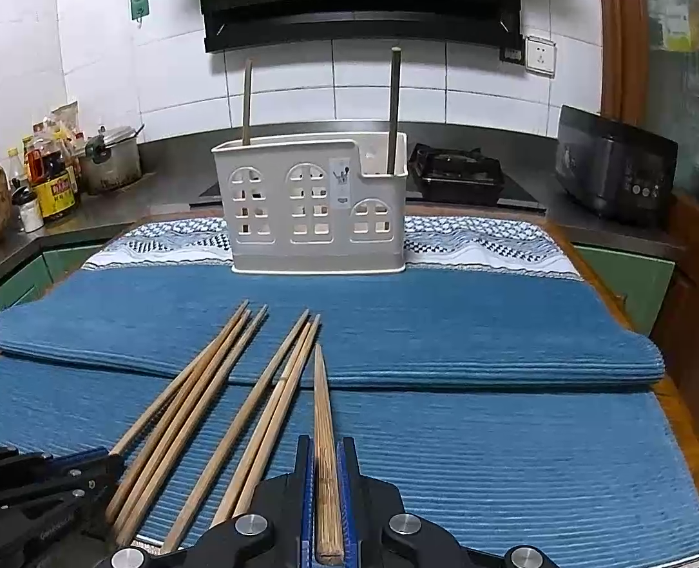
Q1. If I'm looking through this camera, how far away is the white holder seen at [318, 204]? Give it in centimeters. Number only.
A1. 38.8

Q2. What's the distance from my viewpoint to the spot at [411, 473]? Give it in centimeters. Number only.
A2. 21.4

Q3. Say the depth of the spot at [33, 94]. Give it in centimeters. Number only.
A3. 91.3

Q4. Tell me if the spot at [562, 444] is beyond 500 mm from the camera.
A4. no

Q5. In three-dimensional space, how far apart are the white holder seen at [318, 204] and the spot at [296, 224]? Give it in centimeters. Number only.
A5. 3.3

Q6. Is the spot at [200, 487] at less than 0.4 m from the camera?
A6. yes

